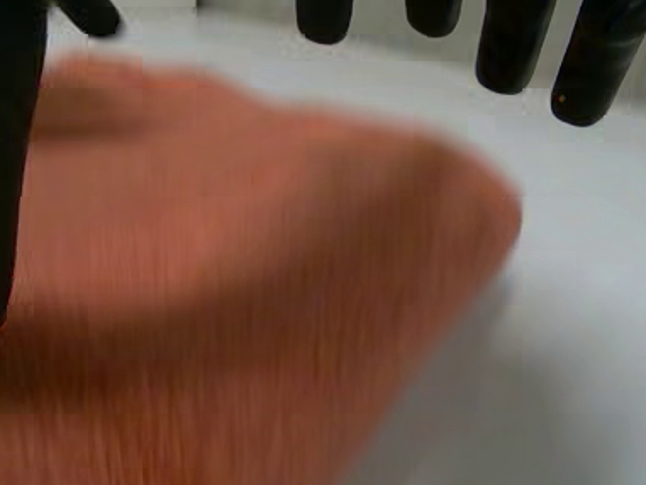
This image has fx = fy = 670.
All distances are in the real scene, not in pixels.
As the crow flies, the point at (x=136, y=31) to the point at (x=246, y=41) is 0.120 meters.
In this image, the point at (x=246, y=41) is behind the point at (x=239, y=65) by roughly 0.105 meters.
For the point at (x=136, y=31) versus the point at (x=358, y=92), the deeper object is the point at (x=136, y=31).
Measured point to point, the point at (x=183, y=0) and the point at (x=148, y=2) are 0.058 meters apart.
